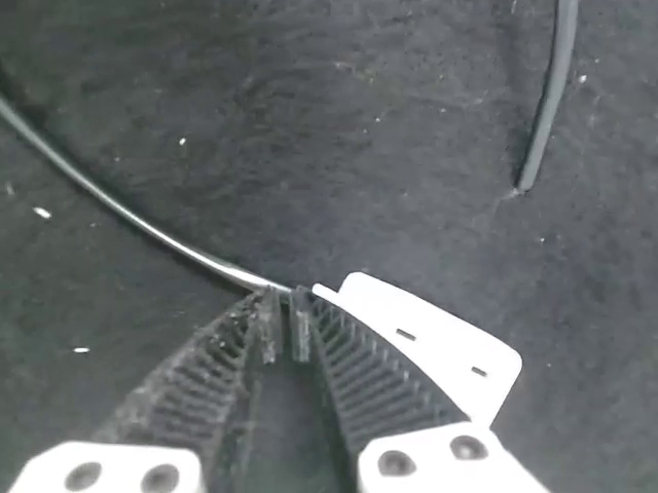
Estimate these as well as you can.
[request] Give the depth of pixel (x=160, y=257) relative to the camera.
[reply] 12.7 cm
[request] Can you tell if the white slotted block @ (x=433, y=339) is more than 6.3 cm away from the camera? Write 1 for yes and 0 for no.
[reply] 1
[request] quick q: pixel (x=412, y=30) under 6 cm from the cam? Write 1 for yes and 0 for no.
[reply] 0
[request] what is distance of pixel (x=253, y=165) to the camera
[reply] 12.7 cm
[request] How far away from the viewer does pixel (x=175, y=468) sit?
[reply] 7.2 cm
